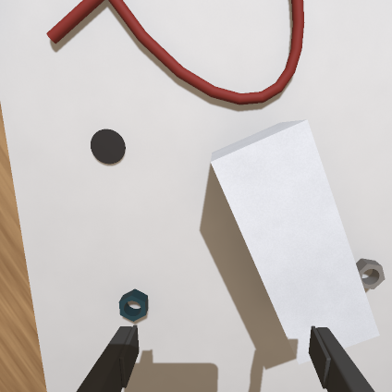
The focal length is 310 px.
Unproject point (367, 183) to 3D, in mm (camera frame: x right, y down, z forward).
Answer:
(121, -9, 207)

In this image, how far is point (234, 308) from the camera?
0.767 feet

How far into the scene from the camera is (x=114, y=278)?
235mm

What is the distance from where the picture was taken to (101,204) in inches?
8.78

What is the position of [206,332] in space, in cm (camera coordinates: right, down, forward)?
(0.9, 11.0, 24.0)

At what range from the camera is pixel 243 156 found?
148 millimetres

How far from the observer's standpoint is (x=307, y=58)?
0.19 meters

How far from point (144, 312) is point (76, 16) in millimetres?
198

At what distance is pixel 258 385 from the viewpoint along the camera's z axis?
0.813 ft

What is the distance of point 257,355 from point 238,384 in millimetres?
33

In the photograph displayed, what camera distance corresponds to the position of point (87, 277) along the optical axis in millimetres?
236

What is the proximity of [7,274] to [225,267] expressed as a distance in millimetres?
165

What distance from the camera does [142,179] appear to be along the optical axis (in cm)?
21.7

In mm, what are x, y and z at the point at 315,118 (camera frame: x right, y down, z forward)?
(80, -51, 201)

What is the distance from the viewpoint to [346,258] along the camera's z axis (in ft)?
0.51
